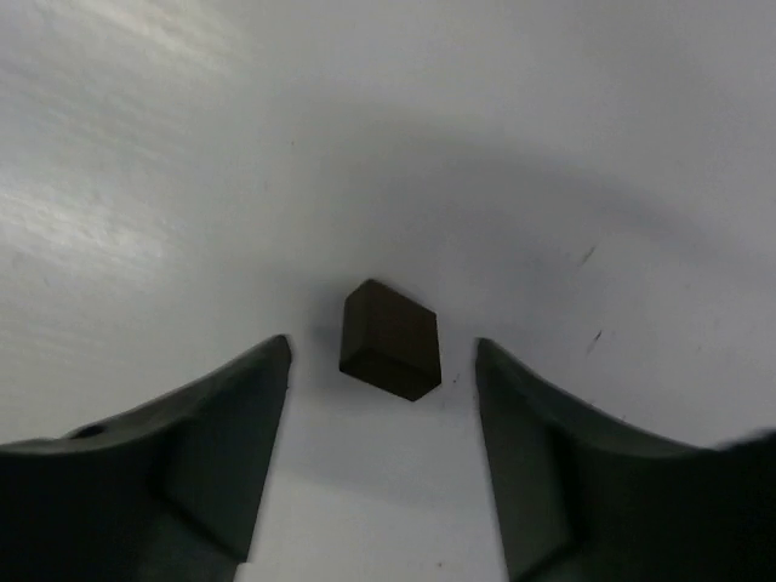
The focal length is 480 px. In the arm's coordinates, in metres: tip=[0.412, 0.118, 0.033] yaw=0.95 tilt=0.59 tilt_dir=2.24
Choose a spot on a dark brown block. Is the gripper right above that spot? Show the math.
Dark brown block: pixel (388, 338)
Spot straight below the gripper: (380, 347)
Error right in the picture ≈ 0.002 m
Error up in the picture ≈ 0.003 m
Picture right, in the arm's axes = (cos(yaw), sin(yaw)) = (cos(0.95), sin(0.95)) = (0.582, 0.813)
Picture up, in the arm's axes = (-sin(yaw), cos(yaw)) = (-0.813, 0.582)
Move = error right × picture right + error up × picture up = 0.002 × (0.582, 0.813) + 0.003 × (-0.813, 0.582) = (-0.001, 0.003) m
Goal = tip + move = (0.412, 0.118) + (-0.001, 0.003) = (0.411, 0.121) m
Length of the move = √((-0.001)² + 0.003²) = 0.003 m
Lined up (within 0.02 m)? 0.003 < 0.02, so yes
